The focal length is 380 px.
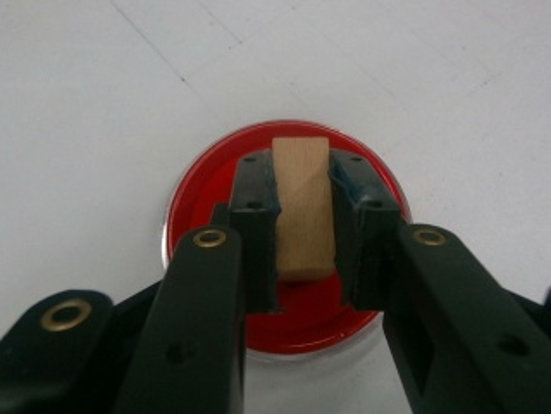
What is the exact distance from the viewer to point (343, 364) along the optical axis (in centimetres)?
11.8

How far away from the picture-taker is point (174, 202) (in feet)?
0.402

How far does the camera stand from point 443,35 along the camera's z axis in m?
0.160

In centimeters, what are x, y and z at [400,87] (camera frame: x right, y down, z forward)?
(5.1, -4.9, 15.2)

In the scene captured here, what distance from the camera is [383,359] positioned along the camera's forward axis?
0.385 ft

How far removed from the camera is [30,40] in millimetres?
169

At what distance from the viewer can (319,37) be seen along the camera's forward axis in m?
0.162

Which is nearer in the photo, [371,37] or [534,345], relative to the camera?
[534,345]

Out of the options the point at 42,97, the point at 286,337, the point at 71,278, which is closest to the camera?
the point at 286,337

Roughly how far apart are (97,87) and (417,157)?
0.441ft

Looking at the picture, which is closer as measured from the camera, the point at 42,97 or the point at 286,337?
the point at 286,337

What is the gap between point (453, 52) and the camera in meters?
0.157

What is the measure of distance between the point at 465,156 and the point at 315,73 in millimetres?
68

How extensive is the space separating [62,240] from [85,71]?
7.5cm

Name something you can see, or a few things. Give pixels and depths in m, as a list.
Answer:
- small tan wooden block (303, 211): 0.102 m
- round red dish (204, 176): 0.126 m

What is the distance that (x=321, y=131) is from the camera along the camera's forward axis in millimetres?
130

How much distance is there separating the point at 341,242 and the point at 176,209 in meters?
0.057

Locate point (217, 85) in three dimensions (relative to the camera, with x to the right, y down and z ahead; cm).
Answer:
(-2.4, -5.1, 15.6)
